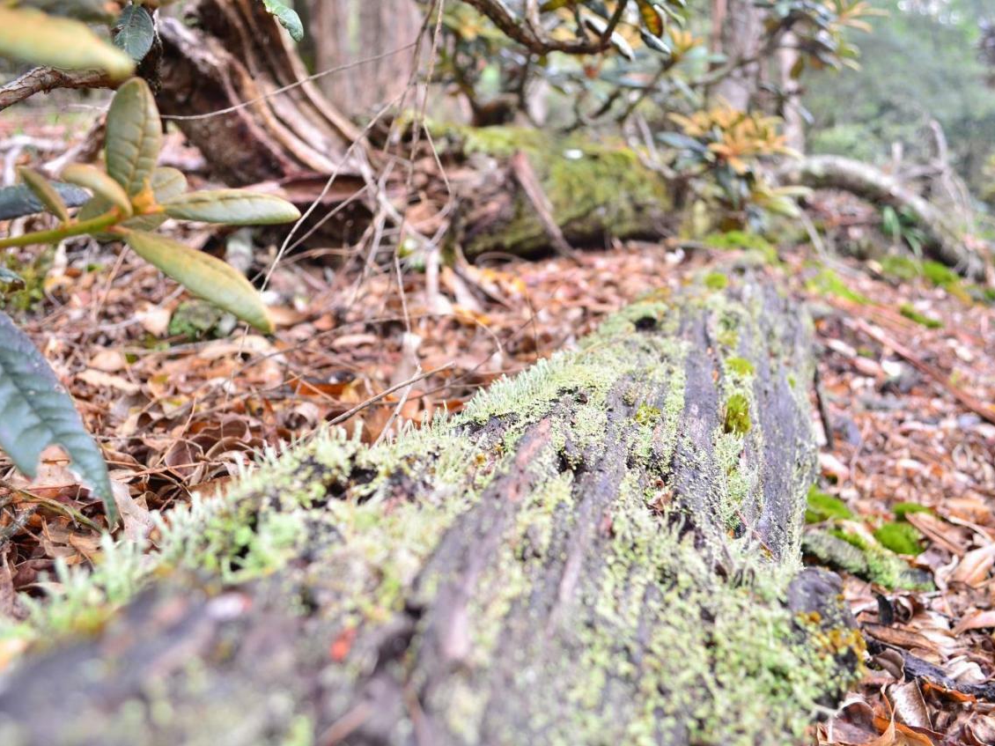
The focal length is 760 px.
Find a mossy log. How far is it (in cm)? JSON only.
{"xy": [892, 196], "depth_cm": 345.5}
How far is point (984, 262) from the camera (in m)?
3.441
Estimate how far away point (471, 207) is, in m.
2.256
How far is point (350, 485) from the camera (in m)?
0.933
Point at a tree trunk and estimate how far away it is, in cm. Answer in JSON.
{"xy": [564, 185], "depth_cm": 253.9}
